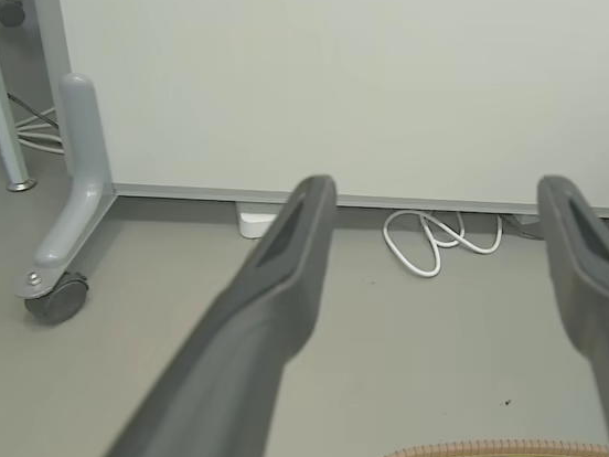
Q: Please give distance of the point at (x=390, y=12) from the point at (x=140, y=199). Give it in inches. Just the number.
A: 20.2
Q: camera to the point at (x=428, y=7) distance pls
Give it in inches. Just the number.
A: 24.7
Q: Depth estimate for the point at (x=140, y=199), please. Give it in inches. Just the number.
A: 37.2
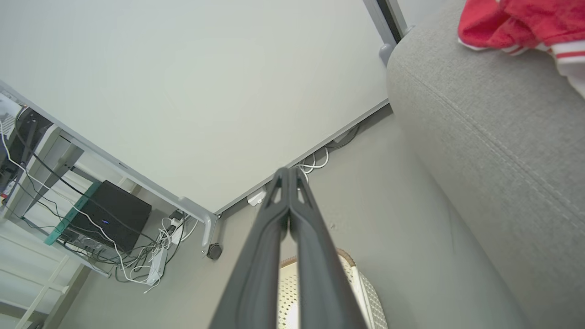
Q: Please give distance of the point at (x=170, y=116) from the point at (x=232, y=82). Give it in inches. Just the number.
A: 9.4
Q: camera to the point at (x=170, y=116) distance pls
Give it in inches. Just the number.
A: 28.3
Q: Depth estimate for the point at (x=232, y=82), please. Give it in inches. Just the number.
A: 26.2
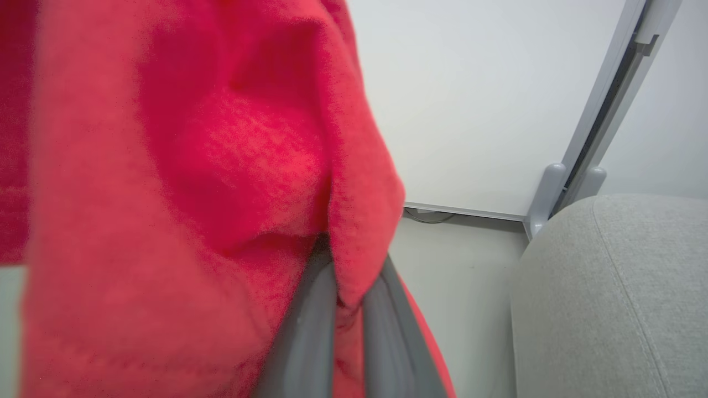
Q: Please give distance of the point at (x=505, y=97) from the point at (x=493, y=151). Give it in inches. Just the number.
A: 4.8
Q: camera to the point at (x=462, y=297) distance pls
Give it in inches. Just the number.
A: 23.7
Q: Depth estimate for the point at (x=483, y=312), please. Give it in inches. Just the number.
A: 22.5
